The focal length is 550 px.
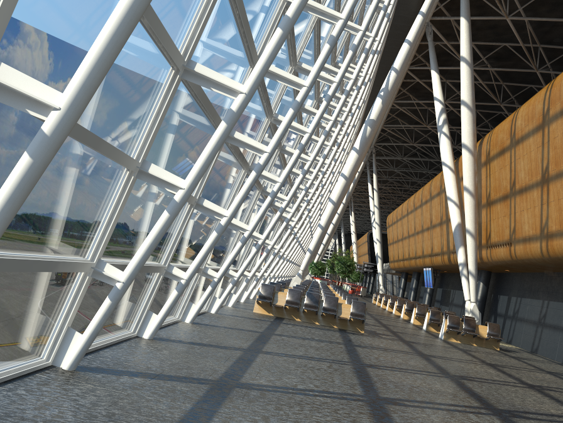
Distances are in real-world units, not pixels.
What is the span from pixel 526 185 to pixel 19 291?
16.8m

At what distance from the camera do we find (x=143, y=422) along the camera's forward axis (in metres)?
4.28

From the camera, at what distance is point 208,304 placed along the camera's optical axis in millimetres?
13554

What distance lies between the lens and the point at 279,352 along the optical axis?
924 centimetres

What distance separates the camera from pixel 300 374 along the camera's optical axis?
754 cm

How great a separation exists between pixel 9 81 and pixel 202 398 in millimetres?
3482

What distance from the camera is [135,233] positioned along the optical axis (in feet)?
21.7

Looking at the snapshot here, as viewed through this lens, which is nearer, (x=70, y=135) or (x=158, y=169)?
(x=70, y=135)

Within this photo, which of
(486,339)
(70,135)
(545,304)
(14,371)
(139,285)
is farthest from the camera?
(545,304)

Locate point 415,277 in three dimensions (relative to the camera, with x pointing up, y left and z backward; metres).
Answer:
(-5.26, -10.70, -44.20)

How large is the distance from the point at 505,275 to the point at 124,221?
22.5 metres

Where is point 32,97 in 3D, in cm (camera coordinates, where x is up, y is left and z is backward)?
(59, 129, -294)

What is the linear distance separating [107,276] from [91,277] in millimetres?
190

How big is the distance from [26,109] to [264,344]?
294 inches

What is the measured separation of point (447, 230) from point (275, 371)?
910 inches

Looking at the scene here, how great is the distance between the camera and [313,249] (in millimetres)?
23547

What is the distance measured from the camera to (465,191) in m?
22.7

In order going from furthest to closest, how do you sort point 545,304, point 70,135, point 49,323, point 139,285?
point 545,304 > point 139,285 > point 49,323 > point 70,135

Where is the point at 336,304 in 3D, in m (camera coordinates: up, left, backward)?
(-2.70, -1.59, -15.87)

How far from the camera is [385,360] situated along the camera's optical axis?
1057cm

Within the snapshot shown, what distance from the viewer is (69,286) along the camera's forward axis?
5423 millimetres

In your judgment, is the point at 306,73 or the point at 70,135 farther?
the point at 306,73

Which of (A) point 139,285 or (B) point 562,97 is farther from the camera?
(B) point 562,97
